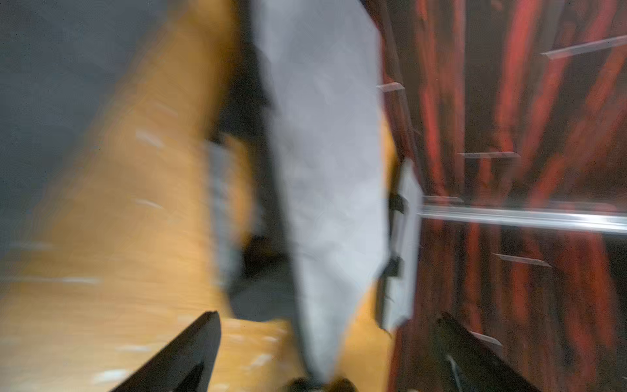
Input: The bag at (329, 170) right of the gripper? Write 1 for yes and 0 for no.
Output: 1
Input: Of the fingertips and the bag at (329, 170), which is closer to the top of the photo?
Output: the bag at (329, 170)
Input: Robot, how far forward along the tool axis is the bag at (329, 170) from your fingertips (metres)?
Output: 0.161 metres
